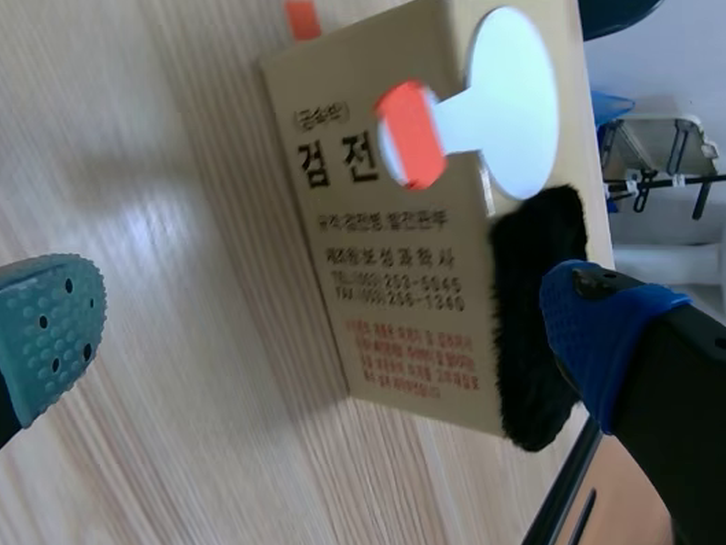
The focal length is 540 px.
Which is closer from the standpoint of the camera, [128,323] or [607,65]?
[128,323]

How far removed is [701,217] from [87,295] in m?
2.516

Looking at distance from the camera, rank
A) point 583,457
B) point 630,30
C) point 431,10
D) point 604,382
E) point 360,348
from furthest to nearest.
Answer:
point 630,30, point 583,457, point 360,348, point 431,10, point 604,382

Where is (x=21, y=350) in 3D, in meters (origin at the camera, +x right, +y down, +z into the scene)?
(-0.056, 0.013, 0.088)

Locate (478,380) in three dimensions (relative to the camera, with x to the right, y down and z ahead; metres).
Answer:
(0.048, 0.045, 0.224)

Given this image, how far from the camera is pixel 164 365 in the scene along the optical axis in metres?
0.222

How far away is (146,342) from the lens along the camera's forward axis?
216 mm

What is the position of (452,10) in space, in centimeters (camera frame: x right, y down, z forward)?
(3.0, -8.7, 17.5)

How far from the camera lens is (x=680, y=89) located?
178.3 cm

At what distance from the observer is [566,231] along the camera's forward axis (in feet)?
0.713

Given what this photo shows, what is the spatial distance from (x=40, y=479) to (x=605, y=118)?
2.035 metres

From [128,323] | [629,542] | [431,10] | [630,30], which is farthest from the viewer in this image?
[630,30]

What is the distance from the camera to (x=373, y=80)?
0.199 metres

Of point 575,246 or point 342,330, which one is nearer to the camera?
point 575,246

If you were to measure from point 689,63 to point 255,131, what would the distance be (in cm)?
186.0

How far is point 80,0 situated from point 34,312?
156 mm

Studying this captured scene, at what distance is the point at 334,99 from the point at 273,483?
0.183m

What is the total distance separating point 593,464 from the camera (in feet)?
1.856

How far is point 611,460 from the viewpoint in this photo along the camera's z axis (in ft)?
2.005

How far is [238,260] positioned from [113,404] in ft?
0.260

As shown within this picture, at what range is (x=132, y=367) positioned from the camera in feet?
0.696

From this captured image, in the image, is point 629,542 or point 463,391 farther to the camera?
point 629,542

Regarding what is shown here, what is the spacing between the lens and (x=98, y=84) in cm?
20.0
